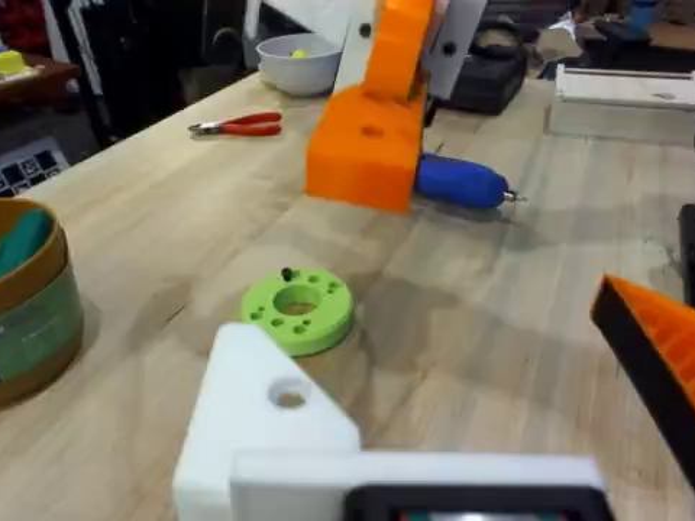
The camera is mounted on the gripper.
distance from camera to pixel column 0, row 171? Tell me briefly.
Roughly 151.7 centimeters.
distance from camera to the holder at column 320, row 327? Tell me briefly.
Roughly 38.9 centimeters.
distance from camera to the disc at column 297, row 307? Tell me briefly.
Roughly 43.3 centimeters.
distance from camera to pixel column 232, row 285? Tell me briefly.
Roughly 46.6 centimeters.
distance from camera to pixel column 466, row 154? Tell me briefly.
Roughly 66.8 centimeters.
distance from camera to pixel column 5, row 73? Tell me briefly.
Roughly 143.2 centimeters.
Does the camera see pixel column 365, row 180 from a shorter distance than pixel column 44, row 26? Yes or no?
yes
